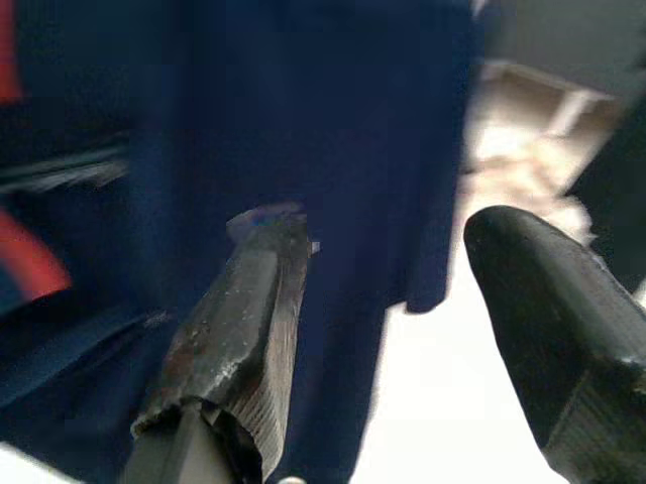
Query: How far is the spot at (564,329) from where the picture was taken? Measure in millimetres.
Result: about 62 mm
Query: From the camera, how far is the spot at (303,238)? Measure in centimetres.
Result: about 8.9 cm
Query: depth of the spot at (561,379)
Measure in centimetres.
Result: about 6.2 cm
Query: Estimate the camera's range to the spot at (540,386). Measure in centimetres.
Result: about 6.7 cm
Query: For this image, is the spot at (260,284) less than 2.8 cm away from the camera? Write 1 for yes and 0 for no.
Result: 0
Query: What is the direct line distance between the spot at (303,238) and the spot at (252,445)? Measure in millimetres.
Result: about 42 mm
